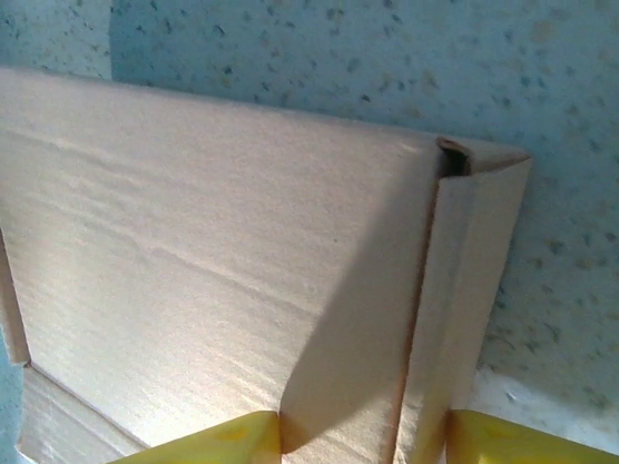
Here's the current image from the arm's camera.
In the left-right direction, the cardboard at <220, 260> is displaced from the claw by 3.0 cm to the left.
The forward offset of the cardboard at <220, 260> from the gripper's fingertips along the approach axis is 1.5 cm.
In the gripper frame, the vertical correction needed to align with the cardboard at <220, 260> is 3.3 cm up.
